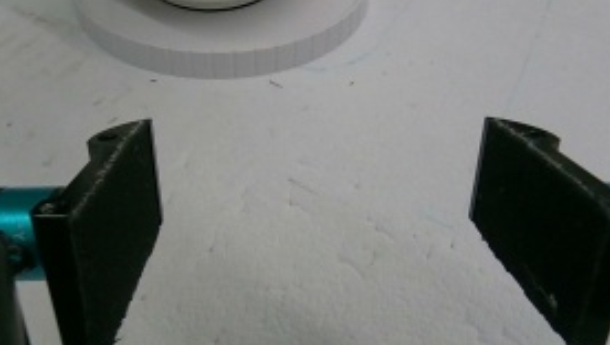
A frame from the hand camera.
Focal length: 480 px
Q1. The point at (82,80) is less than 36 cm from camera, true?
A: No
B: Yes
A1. B: Yes

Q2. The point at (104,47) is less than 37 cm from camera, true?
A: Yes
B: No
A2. A: Yes

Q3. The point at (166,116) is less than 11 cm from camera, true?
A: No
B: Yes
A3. A: No

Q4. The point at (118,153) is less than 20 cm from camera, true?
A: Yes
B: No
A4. A: Yes

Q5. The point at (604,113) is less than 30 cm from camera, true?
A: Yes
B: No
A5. A: Yes

